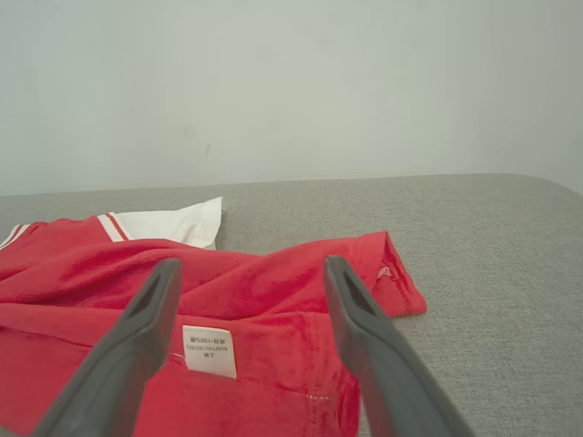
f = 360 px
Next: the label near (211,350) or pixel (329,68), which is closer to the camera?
label near (211,350)
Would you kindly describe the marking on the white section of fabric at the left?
Red stripes
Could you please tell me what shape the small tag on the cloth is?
The tag is roughly rectangular.
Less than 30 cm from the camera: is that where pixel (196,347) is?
yes
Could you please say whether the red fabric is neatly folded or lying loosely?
Lying loosely and rumpled
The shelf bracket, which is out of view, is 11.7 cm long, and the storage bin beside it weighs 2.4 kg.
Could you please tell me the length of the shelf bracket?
The shelf bracket is 11.7 cm long.
